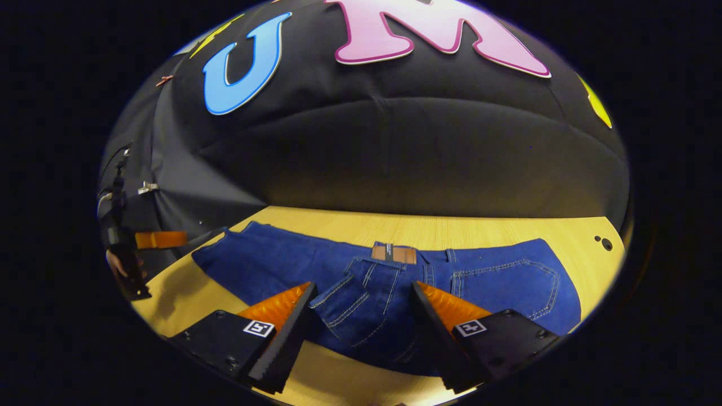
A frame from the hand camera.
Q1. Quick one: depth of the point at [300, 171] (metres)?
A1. 0.372 m

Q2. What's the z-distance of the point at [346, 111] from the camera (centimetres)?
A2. 25.4 cm

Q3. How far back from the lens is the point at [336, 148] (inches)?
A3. 12.1 in

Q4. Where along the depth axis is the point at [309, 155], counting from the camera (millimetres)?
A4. 335 mm

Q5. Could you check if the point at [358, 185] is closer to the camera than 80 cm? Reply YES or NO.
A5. YES

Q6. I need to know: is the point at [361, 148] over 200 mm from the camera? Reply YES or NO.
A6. YES

